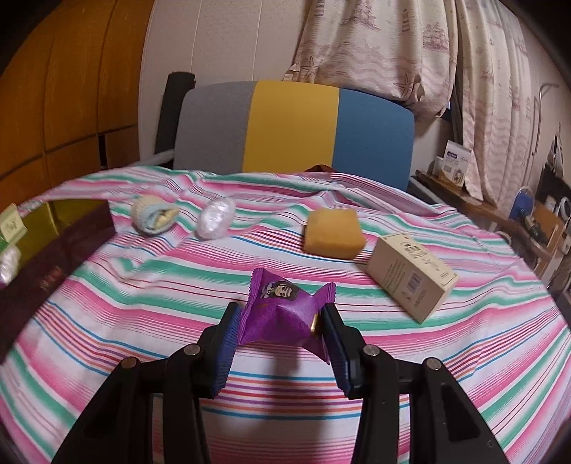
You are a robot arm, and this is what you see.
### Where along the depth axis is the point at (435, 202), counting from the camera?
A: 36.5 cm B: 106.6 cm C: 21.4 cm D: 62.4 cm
D

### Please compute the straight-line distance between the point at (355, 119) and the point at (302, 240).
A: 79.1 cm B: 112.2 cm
A

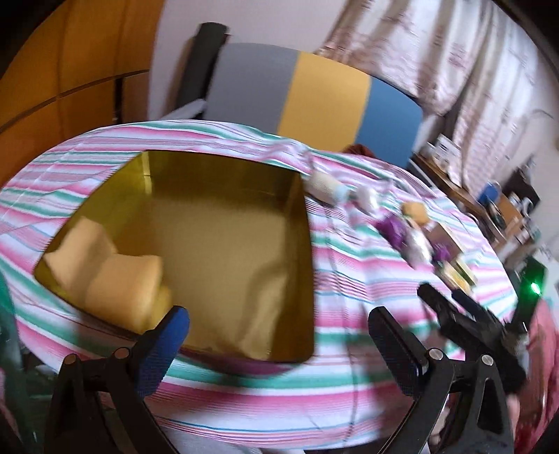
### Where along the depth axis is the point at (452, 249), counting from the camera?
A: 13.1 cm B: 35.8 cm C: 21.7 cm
B

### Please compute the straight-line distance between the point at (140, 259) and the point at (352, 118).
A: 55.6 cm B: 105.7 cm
B

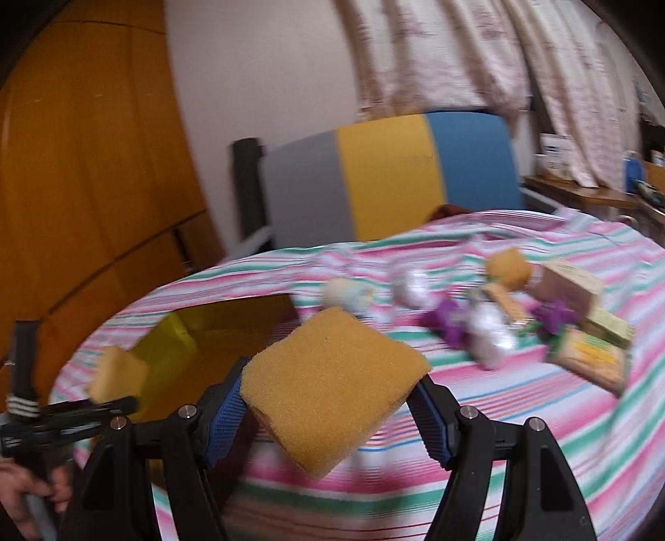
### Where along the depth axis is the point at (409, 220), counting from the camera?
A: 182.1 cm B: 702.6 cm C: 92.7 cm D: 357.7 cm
C

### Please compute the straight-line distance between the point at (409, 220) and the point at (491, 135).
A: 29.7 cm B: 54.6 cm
B

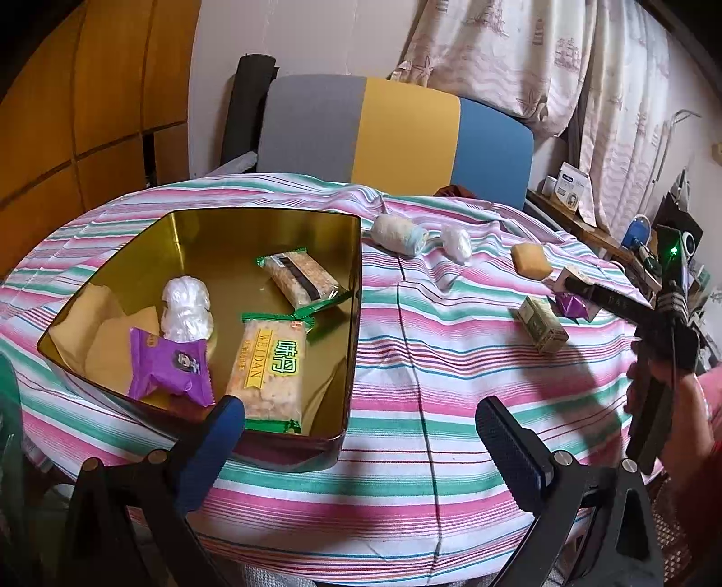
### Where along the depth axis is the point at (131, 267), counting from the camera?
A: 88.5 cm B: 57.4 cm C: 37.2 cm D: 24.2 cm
D

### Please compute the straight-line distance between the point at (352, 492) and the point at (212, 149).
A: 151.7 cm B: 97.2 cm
A

